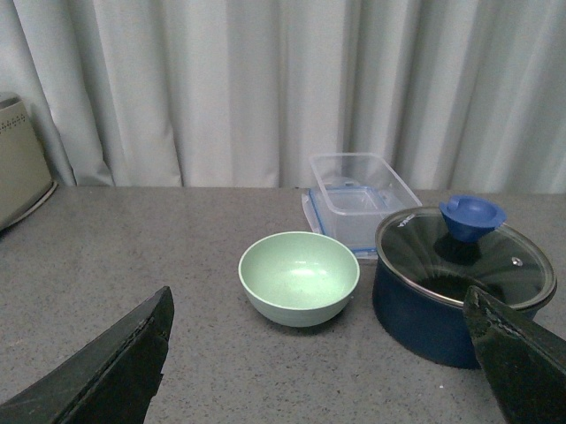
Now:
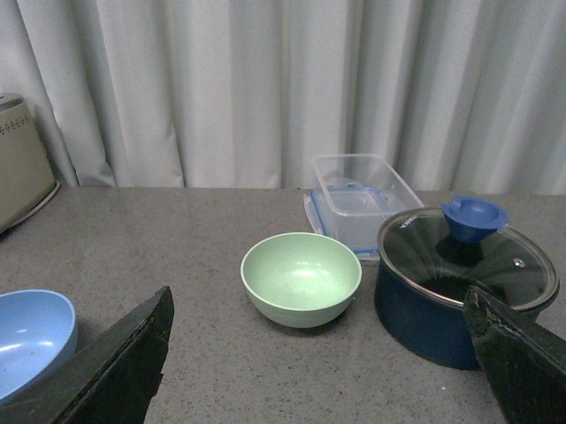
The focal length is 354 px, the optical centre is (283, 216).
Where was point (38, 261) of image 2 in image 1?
[35, 260]
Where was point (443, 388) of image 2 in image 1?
[441, 386]
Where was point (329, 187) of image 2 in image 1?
[327, 186]
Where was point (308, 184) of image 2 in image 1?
[306, 183]
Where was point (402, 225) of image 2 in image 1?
[400, 224]
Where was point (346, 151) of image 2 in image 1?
[344, 150]
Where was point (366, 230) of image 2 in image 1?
[364, 229]
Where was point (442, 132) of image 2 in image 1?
[440, 131]
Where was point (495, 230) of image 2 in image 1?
[493, 228]
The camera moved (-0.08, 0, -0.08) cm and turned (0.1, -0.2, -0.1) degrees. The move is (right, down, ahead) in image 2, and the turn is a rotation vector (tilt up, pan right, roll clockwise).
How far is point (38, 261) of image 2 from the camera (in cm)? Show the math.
In image 1: (35, 260)
Lens distortion: small
With the camera's turn undone = (35, 260) rotated by (-0.1, 0.2, 0.1) degrees = (37, 260)
Disparity in x = 37 - 38 = -1 px, too small to triangulate
Estimated depth ≈ 50.9 cm
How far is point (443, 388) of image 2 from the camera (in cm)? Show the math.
In image 1: (441, 386)
Lens distortion: small
With the camera's turn undone = (441, 386) rotated by (-0.1, 0.2, 0.1) degrees = (442, 387)
Disparity in x = 442 - 443 = -1 px, too small to triangulate
Estimated depth ≈ 33.6 cm
